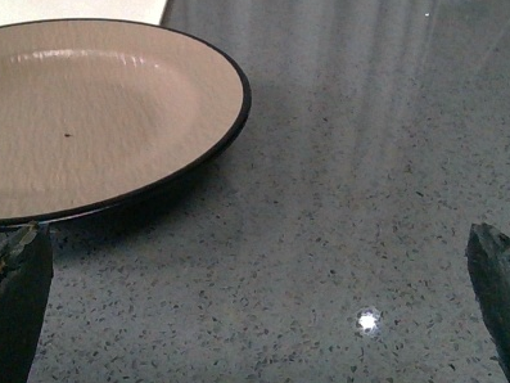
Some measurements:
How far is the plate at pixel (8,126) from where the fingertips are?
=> 235 millimeters
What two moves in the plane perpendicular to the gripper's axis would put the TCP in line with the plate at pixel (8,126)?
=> 125 millimeters to the left and 82 millimeters down
